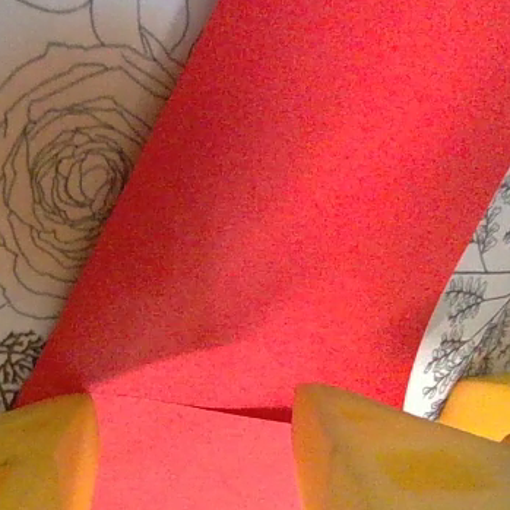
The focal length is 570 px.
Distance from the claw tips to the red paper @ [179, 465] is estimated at 18 millimeters.
